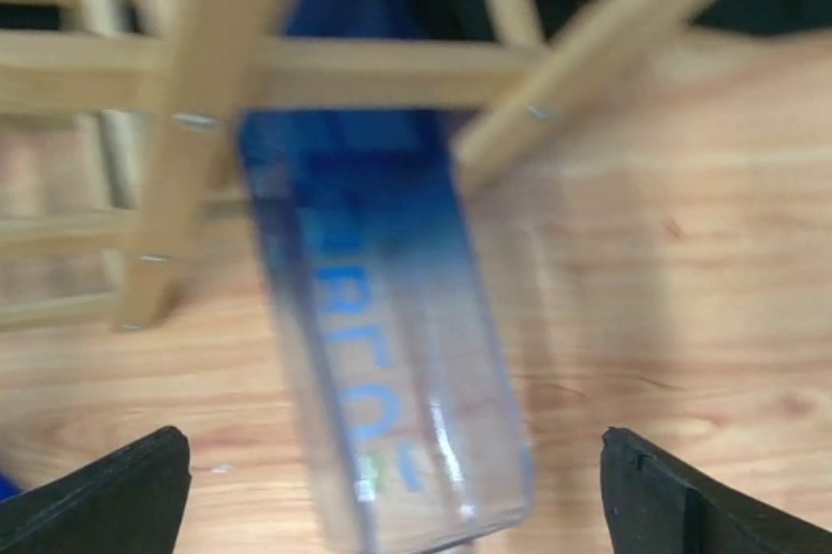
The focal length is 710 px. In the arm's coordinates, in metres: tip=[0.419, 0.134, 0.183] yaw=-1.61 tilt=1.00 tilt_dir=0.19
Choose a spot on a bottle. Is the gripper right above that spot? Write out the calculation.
Bottle: at (416, 451)
Where the gripper would land: (492, 436)
Gap right in the picture ≈ -0.021 m
Gap up in the picture ≈ -0.004 m
Picture right, in the arm's axes = (cos(yaw), sin(yaw)) = (cos(-1.61), sin(-1.61)) = (-0.039, -0.999)
Picture up, in the arm's axes = (-sin(yaw), cos(yaw)) = (0.999, -0.039)
Move = gap right × picture right + gap up × picture up = -0.021 × (-0.039, -0.999) + (-0.004) × (0.999, -0.039) = (-0.003, 0.021) m
New position = tip + move = (0.419, 0.134) + (-0.003, 0.021) = (0.416, 0.155) m
Distance to move = √((-0.003)² + 0.021²) = 0.021 m
Lined up (within 0.02 m)? 0.021 ≥ 0.02, so no
